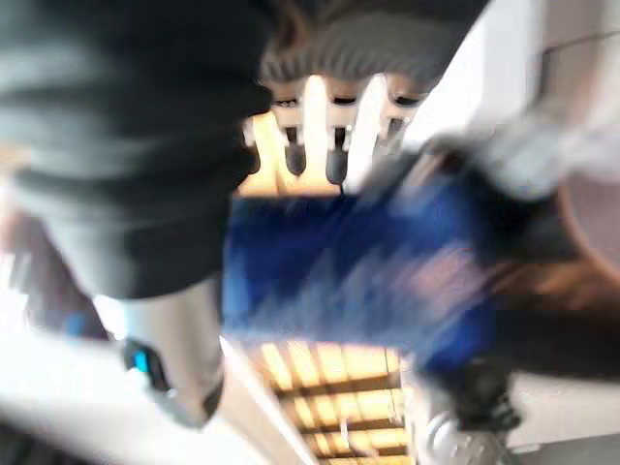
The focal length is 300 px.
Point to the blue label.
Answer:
(358, 270)

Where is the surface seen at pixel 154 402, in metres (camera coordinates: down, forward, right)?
(0.046, 0.091, -0.042)

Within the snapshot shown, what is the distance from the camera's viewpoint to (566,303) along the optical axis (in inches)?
9.48

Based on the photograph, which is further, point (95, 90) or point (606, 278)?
point (606, 278)

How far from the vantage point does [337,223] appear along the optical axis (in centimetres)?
12.6

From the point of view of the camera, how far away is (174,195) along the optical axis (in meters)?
0.053

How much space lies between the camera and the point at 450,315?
0.129 metres

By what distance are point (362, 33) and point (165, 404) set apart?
0.113 metres

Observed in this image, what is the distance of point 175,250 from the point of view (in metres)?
0.061

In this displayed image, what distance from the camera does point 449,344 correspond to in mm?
133

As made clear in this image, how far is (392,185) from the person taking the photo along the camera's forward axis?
0.136 metres

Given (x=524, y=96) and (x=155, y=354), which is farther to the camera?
(x=524, y=96)

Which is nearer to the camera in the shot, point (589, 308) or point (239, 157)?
point (239, 157)

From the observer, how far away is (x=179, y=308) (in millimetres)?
71

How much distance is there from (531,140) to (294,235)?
0.197 meters

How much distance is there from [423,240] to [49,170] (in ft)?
0.386

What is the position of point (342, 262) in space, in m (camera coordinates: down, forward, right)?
(0.006, 0.125, 0.019)
